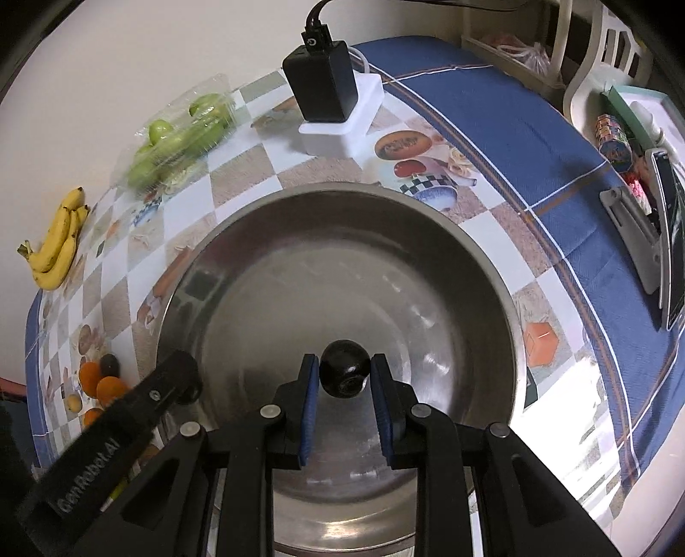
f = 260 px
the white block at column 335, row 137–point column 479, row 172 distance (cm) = 12.1
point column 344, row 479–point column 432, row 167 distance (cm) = 23.6
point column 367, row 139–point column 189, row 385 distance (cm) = 23.9
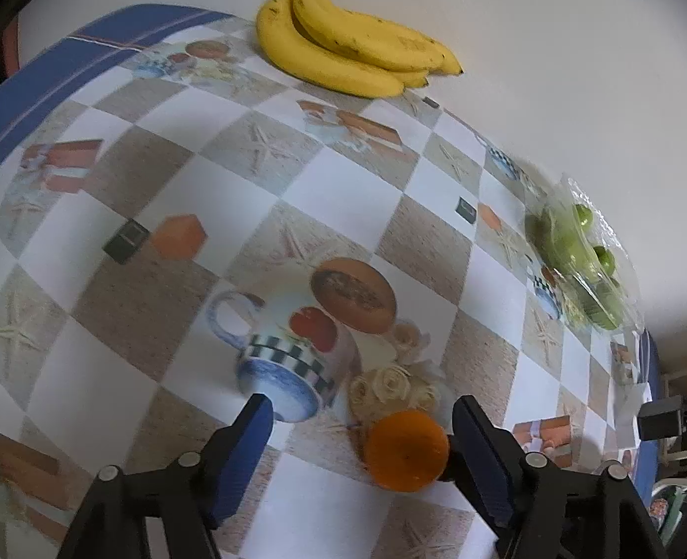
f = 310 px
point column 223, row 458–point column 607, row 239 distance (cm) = 45.3
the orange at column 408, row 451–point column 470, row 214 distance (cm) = 19.5
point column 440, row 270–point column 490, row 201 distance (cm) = 12.0
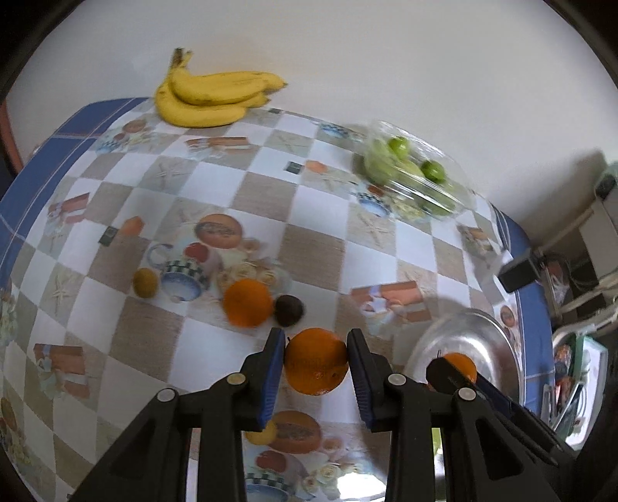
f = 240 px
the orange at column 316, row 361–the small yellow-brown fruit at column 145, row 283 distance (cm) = 15.8
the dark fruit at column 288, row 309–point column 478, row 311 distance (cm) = 22.2
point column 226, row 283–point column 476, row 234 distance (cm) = 40.4
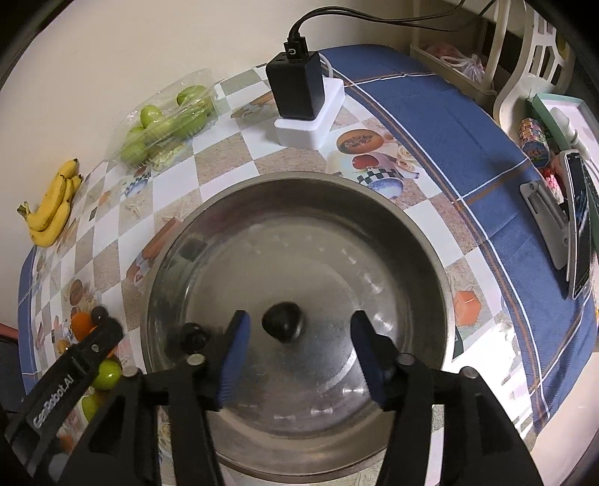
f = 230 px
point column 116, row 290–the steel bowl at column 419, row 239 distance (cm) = 30.9
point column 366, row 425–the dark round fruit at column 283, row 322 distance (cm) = 10.1
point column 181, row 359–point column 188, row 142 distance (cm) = 26.8
